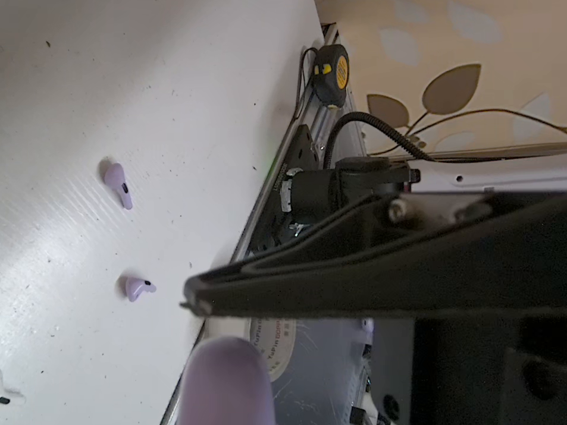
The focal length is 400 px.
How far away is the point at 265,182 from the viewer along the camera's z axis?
0.471m

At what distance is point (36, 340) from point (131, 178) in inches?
4.81

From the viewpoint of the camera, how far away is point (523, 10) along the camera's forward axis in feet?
1.994

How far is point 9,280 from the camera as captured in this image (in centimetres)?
20.3

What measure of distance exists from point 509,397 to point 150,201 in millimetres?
260

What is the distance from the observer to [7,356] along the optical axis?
0.201 m

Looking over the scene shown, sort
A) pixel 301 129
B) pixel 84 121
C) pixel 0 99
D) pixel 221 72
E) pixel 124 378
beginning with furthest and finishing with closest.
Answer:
pixel 301 129 > pixel 221 72 > pixel 124 378 > pixel 84 121 > pixel 0 99

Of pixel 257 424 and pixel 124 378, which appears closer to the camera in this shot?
pixel 257 424

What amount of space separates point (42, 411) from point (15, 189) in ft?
0.415

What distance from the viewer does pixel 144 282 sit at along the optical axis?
0.280 meters

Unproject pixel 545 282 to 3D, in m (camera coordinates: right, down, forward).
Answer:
(0.048, 0.013, 0.081)

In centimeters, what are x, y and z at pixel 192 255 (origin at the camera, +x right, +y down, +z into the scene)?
(-8.4, 3.7, 35.0)

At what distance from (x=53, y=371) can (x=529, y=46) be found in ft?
2.326

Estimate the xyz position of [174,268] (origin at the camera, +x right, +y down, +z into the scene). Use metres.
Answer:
(-0.094, 0.045, 0.327)

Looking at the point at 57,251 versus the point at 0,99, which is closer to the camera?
the point at 0,99

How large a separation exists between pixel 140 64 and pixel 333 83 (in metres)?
0.342

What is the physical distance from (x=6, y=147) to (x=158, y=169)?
120 millimetres

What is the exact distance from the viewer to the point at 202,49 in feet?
1.190

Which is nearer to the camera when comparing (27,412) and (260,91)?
(27,412)

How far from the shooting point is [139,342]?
292 millimetres

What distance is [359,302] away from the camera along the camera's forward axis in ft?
0.261

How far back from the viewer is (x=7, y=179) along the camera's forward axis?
0.203 m

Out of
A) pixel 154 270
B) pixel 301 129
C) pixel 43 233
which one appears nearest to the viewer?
pixel 43 233
